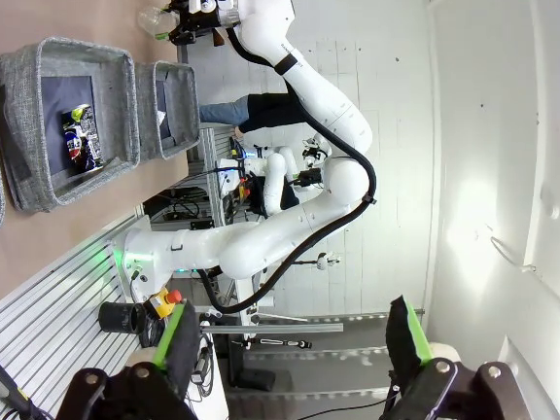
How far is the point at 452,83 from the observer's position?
289.5cm

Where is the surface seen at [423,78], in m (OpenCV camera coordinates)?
(1.515, -1.394, 3.350)

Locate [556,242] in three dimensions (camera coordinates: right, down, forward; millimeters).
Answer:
(1600, 176, 1588)

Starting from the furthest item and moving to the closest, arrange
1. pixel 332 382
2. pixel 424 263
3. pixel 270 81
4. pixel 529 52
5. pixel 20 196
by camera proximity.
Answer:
pixel 424 263 → pixel 270 81 → pixel 332 382 → pixel 529 52 → pixel 20 196

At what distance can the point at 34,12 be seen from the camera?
385 millimetres

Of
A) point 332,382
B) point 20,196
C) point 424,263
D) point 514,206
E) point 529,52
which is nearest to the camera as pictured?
point 20,196

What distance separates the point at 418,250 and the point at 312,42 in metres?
2.579

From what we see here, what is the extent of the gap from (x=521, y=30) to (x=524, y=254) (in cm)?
144.2

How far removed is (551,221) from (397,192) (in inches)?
82.92

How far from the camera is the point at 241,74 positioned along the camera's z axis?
3485mm

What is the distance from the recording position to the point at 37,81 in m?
0.324

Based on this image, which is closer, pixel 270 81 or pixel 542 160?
pixel 542 160

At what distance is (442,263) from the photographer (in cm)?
355.7

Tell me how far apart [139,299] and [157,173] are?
372mm

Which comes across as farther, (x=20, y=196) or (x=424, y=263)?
(x=424, y=263)

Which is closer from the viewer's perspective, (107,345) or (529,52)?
(107,345)

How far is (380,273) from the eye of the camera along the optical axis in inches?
157.00

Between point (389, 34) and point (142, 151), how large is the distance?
3368mm

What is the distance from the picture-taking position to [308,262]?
12.198 feet

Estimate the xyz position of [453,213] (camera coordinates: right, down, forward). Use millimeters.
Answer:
(1712, 26, 3204)

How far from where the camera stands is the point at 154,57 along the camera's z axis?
0.845 meters

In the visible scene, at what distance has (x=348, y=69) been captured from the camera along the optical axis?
11.141 feet

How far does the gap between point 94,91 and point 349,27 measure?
131.19 inches
